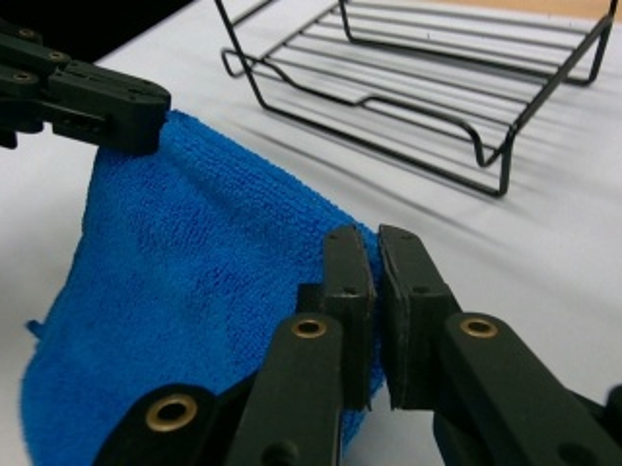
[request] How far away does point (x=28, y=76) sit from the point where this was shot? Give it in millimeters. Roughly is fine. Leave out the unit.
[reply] 159
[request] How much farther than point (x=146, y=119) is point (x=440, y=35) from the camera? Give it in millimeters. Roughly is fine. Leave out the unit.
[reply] 161
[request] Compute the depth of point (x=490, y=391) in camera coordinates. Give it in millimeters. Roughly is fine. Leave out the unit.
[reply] 55
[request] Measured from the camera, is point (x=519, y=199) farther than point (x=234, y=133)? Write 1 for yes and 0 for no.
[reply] 0
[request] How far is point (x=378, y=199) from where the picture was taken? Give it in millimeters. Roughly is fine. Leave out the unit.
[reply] 238
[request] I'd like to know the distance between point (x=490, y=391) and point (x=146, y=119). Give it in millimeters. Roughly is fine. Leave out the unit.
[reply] 158
